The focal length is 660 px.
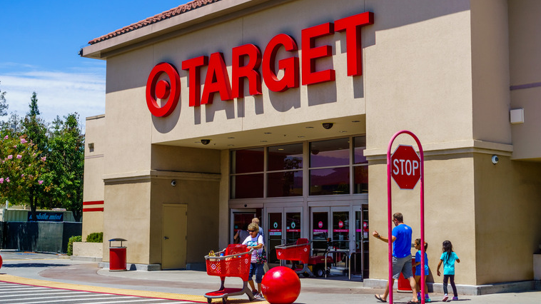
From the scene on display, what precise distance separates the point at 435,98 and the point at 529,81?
2.66 m

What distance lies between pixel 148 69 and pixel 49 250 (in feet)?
60.1

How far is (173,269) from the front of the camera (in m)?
25.5

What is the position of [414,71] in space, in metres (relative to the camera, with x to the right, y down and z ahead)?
(3.75, -2.11, 17.10)

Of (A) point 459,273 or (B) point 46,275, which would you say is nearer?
(A) point 459,273

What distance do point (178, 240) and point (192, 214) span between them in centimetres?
117

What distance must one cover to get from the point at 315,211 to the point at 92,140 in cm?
1563

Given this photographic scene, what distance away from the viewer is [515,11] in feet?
57.7

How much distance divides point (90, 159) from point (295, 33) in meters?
18.5

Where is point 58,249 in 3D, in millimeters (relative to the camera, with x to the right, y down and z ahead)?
(-12248, 5639, 37964)

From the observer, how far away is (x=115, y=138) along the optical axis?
26.6m

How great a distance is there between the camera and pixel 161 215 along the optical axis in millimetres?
25103

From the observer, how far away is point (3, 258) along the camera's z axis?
32247 millimetres

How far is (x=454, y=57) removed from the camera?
1633cm

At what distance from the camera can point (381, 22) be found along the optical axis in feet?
58.6

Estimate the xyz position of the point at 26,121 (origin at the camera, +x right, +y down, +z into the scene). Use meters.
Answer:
(-21.90, -2.72, 58.77)

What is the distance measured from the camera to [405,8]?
57.0 feet

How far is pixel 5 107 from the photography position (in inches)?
2547

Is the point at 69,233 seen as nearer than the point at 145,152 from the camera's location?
No

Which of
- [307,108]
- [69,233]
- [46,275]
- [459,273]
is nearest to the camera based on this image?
[459,273]

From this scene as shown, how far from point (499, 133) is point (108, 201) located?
16118 mm

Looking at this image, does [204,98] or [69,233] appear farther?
[69,233]

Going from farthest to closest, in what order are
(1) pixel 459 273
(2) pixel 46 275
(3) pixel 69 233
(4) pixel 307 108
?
(3) pixel 69 233 → (2) pixel 46 275 → (4) pixel 307 108 → (1) pixel 459 273
